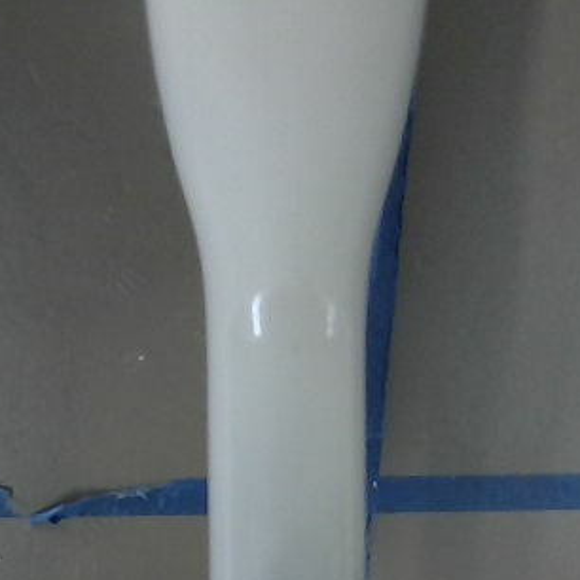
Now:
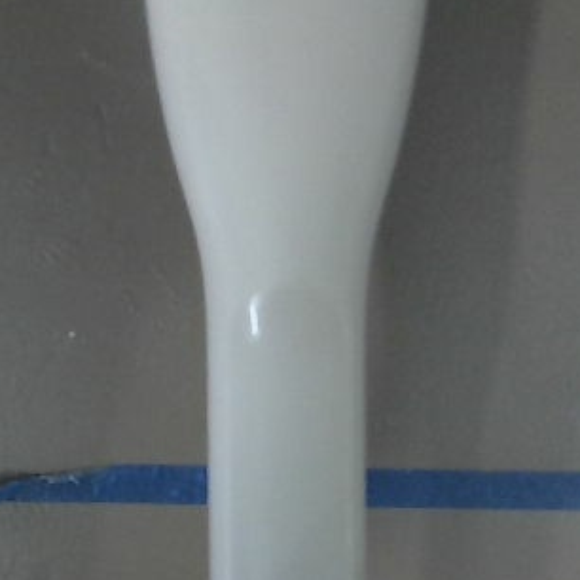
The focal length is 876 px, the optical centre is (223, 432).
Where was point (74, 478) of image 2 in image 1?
[142, 493]
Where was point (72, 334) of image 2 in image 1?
[141, 358]
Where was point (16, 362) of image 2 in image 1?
[88, 386]
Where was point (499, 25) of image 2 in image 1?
[533, 67]
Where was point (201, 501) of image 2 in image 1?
hidden
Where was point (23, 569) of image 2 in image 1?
out of view
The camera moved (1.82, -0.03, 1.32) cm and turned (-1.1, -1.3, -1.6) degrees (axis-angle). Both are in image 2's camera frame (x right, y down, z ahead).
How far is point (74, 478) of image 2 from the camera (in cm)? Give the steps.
Match in image 1: (142, 493)
Lens distortion: small
Without the rotation = (142, 493) rotated by (1.1, 1.3, 1.6) degrees = (161, 474)
Shift in x = 161 - 74 = 87 px
Pixels from centre = 161 - 223 = -62 px
Depth = (focal length * move right - pixels from centre * move ahead) / shift = (876 * 1.82 - (-62) * 1.32) / 87 = (1594.32 - (-81.84)) / 87 = 1676.16 / 87 = 19.3 cm
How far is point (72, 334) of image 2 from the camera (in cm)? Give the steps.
Match in image 1: (141, 358)
Lens distortion: small
Without the rotation = (141, 358) rotated by (1.1, 1.3, 1.6) degrees = (163, 339)
Shift in x = 163 - 72 = 91 px
Pixels from centre = 163 - 223 = -60 px
Depth = (focal length * move right - pixels from centre * move ahead) / shift = (876 * 1.82 - (-60) * 1.32) / 91 = (1594.32 - (-79.2)) / 91 = 1673.52 / 91 = 18.4 cm
